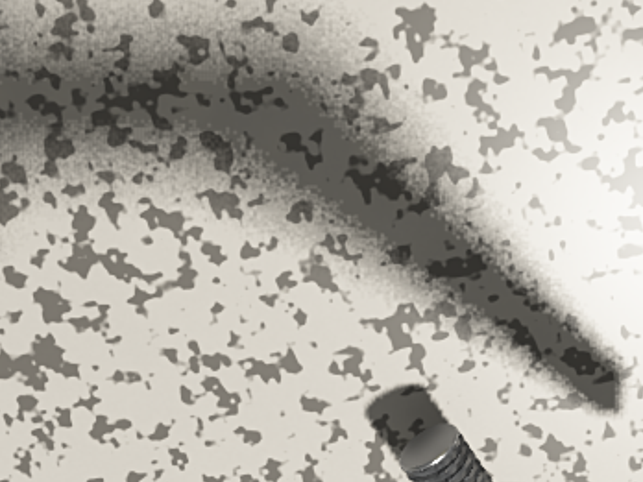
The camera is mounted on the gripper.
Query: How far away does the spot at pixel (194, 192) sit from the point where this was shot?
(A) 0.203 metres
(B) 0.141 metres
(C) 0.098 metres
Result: B
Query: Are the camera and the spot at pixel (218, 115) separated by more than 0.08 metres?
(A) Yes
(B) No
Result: A
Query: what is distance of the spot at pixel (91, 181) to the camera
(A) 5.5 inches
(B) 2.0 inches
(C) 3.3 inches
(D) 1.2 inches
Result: A
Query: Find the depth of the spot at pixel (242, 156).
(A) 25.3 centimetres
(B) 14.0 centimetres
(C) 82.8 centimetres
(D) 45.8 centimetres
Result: B
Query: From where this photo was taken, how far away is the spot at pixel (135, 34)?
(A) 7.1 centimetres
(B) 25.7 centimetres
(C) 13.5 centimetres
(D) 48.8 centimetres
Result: C
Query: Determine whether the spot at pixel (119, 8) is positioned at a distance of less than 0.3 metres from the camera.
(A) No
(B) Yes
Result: B
